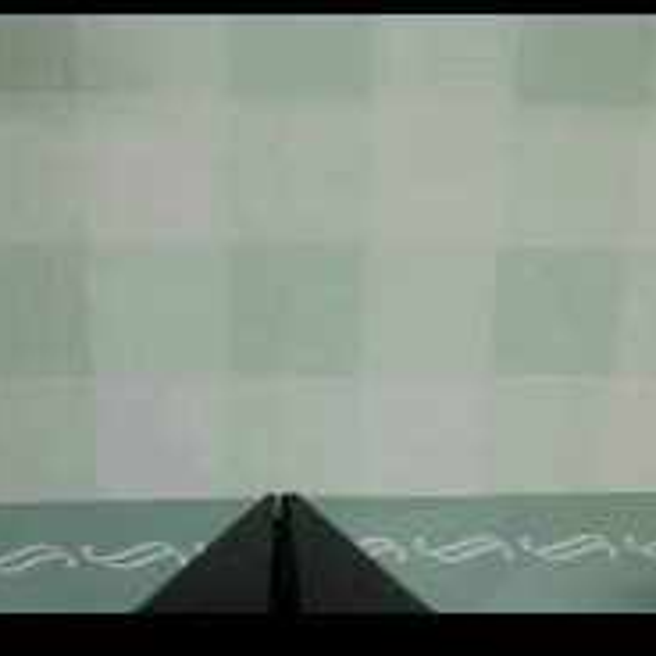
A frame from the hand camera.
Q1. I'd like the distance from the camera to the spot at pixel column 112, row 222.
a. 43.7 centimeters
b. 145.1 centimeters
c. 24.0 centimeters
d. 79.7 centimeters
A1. c. 24.0 centimeters

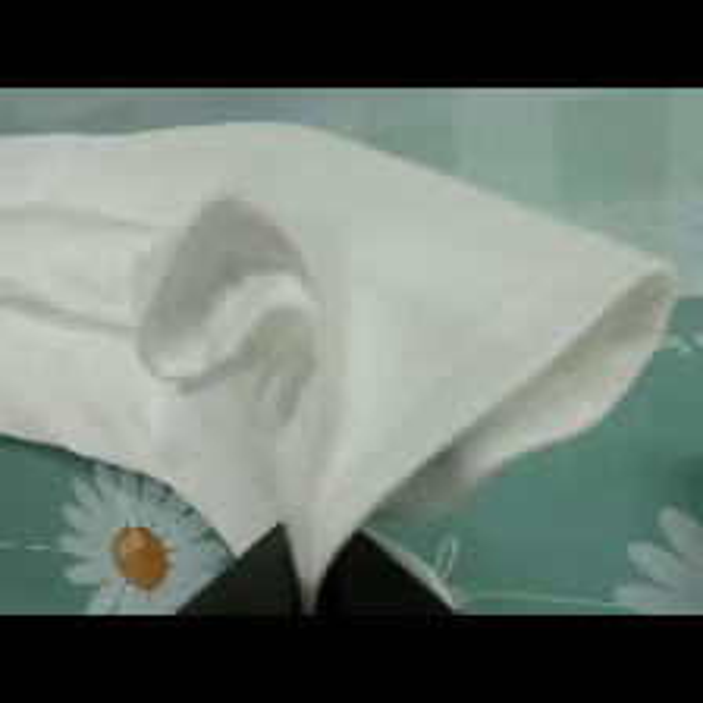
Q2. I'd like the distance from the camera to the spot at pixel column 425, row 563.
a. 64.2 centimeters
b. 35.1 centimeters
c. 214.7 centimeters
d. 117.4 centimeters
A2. b. 35.1 centimeters

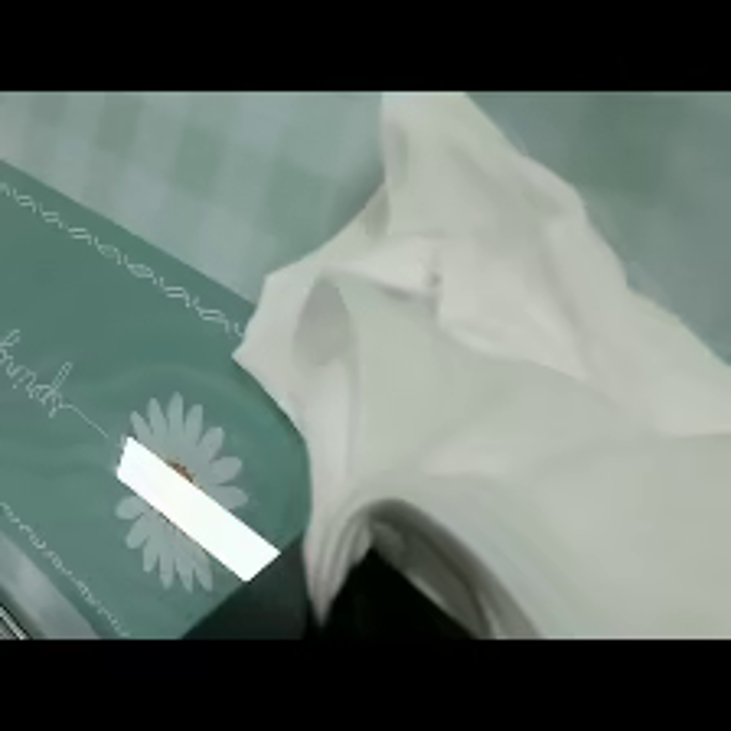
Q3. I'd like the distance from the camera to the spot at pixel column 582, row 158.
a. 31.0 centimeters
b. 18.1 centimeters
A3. a. 31.0 centimeters

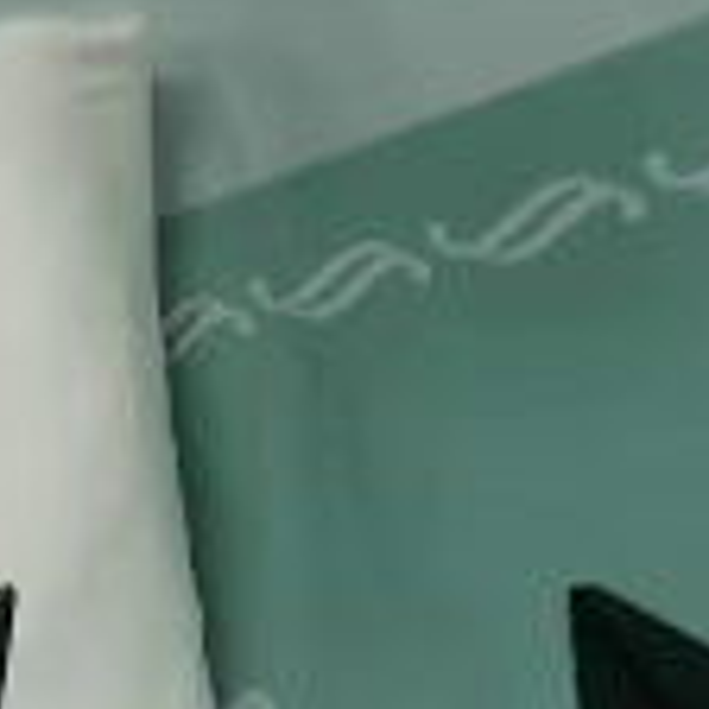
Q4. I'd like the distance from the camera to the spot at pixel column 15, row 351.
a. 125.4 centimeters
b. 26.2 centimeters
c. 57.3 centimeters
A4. b. 26.2 centimeters

